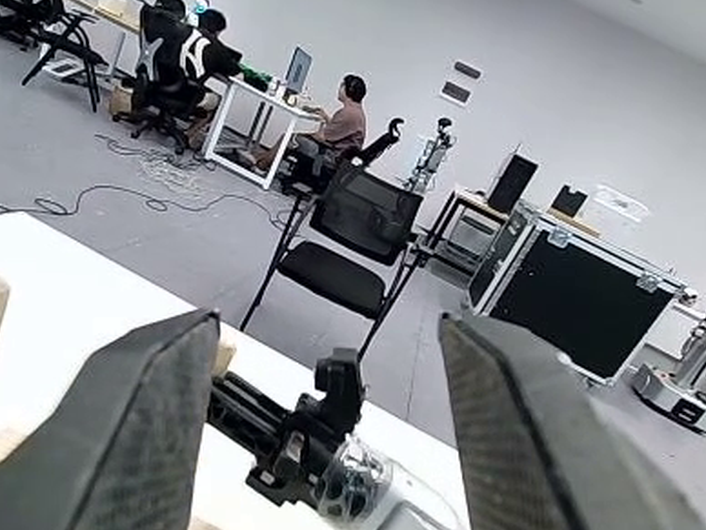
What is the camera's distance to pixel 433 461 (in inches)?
25.35

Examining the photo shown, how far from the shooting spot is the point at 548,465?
6.2cm

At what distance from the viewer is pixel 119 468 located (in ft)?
0.198

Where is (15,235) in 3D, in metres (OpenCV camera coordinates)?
(-0.415, -0.036, 0.655)

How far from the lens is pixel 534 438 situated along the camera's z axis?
6.5 centimetres

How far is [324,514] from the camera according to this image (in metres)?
0.346

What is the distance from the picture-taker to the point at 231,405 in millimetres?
359

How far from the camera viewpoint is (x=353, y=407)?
0.358 metres

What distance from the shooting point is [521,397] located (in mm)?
69

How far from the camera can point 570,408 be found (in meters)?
0.068
